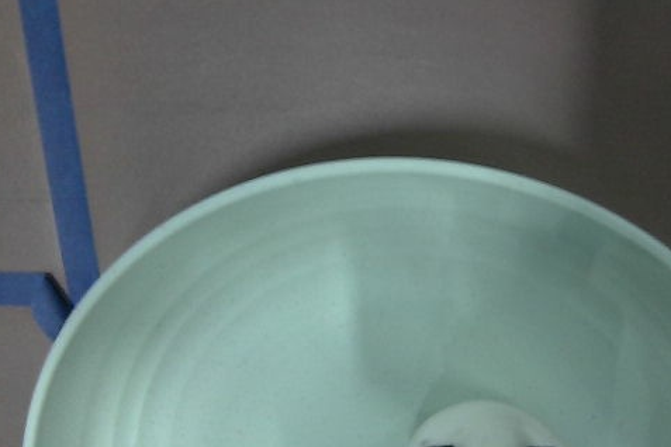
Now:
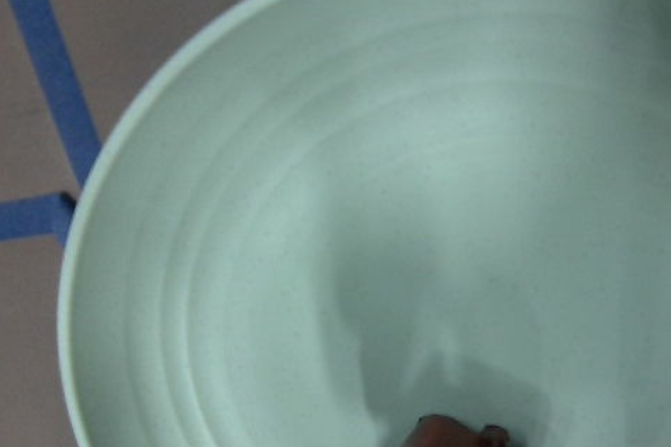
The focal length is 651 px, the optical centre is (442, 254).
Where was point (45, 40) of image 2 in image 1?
[63, 145]
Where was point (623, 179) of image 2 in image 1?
[541, 348]
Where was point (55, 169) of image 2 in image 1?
[45, 252]
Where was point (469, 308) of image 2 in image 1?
[396, 432]
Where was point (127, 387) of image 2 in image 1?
out of view
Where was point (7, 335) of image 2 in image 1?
out of view
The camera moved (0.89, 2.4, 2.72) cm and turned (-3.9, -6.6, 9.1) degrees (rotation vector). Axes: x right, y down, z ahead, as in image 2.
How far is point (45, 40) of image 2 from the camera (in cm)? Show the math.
Same point in image 1: (63, 145)
Lens distortion: small
Corrected for the turn = (63, 145) rotated by (3.9, 6.6, -9.1) degrees = (139, 160)
Disparity in y = 160 − 40 = 120 px
Pixels from centre = 160 − 254 = -94 px
Depth = (focal length × move down − pixels from centre × move ahead) / disparity = (651 × 2.4 − (-94) × 2.72) / 120 = (1562.4 − (-255.68)) / 120 = 1818.08 / 120 = 15.2 cm
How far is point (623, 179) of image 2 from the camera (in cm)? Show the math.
Same point in image 1: (541, 348)
Lens distortion: small
Corrected for the turn = (541, 348) rotated by (3.9, 6.6, -9.1) degrees = (629, 282)
Disparity in y = 282 − 179 = 103 px
Pixels from centre = 282 − 254 = 28 px
Depth = (focal length × move down − pixels from centre × move ahead) / disparity = (651 × 2.4 − 28 × 2.72) / 103 = (1562.4 − 76.16) / 103 = 1486.24 / 103 = 14.4 cm
